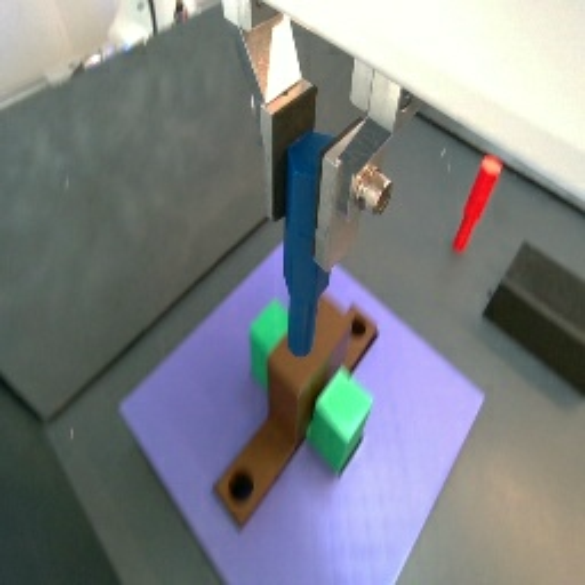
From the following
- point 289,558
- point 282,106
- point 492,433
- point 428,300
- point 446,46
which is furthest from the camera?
point 428,300

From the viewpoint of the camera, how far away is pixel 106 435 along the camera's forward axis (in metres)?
0.35

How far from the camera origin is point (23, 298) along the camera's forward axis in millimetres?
341

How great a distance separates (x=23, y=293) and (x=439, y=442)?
39.5cm

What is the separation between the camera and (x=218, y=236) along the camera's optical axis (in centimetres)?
45.2

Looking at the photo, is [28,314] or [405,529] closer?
[405,529]

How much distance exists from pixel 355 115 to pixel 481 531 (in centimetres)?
47.0

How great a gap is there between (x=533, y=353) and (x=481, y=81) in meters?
0.42

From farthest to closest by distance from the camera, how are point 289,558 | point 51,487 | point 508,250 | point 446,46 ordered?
point 508,250 > point 51,487 > point 289,558 > point 446,46

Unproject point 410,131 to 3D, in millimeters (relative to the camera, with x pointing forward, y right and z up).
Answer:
(609, 213, 210)

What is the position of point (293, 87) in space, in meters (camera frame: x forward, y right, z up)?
(0.136, 0.003, 0.059)

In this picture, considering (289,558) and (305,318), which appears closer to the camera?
(305,318)

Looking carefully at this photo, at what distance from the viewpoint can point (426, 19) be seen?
0.07m

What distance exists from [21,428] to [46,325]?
74mm

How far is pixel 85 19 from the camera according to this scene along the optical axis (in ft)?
2.58

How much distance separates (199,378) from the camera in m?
0.32

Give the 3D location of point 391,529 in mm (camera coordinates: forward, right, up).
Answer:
(266, 80, -131)

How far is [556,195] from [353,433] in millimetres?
492

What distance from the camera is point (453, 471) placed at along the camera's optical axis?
13.37 inches

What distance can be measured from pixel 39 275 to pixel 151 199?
12.6 cm

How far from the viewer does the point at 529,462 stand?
344mm

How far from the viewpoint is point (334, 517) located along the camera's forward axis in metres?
0.27
